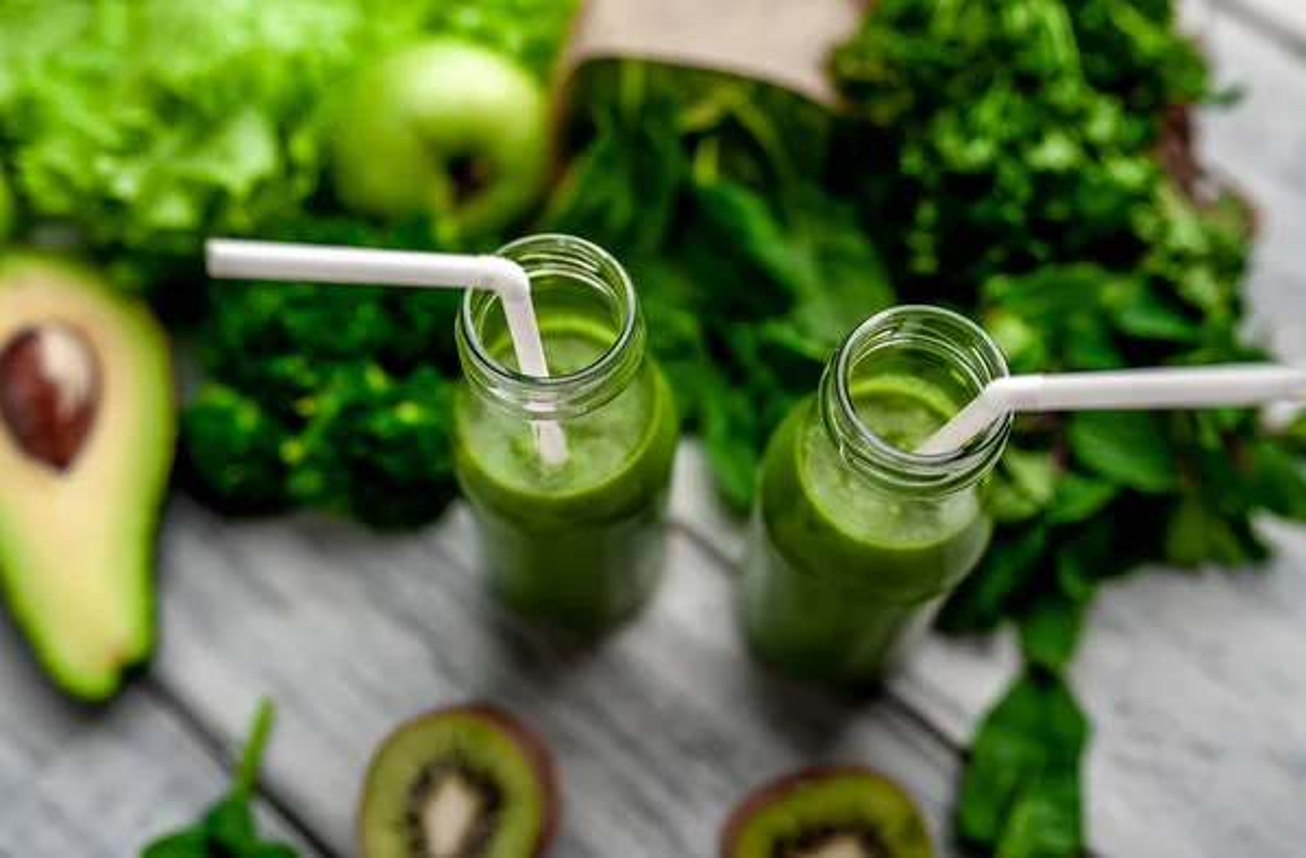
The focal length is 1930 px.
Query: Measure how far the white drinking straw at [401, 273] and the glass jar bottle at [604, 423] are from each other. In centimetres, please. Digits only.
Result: 9.2
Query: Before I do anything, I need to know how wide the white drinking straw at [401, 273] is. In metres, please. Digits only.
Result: 0.008
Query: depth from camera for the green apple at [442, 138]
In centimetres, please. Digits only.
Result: 64.6
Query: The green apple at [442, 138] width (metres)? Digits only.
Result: 0.073
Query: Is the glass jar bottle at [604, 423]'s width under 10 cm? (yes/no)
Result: Yes.
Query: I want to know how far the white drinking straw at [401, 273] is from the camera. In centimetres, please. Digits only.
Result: 47.8
